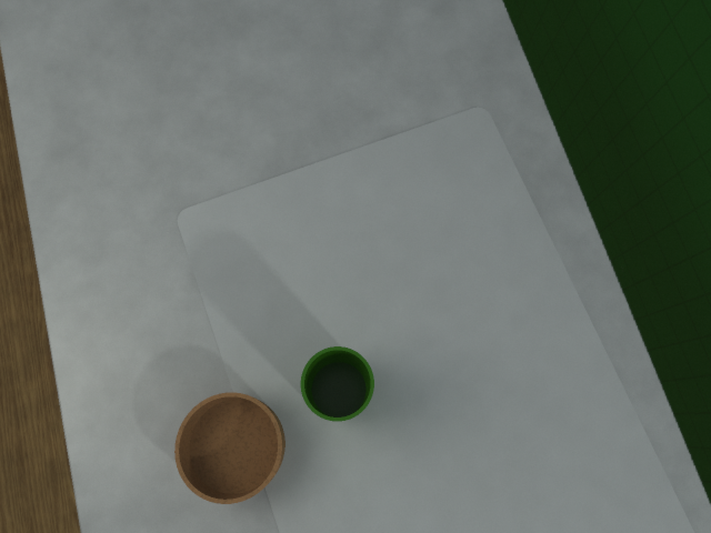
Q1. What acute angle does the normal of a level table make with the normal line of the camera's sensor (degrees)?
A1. about 15 deg

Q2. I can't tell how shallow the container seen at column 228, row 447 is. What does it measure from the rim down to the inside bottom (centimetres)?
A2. about 3.2 cm

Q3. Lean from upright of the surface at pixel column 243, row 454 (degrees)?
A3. about 90 deg

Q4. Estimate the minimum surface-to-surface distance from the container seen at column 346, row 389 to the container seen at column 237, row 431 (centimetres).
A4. about 3.1 cm

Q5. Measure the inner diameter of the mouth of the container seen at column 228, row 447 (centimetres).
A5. about 8.4 cm

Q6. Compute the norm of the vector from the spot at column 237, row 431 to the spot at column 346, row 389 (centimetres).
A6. about 10.6 cm

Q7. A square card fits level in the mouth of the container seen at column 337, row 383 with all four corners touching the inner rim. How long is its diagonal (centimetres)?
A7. about 5.2 cm

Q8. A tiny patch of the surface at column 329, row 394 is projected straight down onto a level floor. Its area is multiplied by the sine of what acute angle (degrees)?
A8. about 90 deg

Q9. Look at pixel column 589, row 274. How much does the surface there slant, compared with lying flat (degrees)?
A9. about 0 deg

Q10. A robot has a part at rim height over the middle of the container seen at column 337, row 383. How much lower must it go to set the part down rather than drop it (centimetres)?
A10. about 9.1 cm

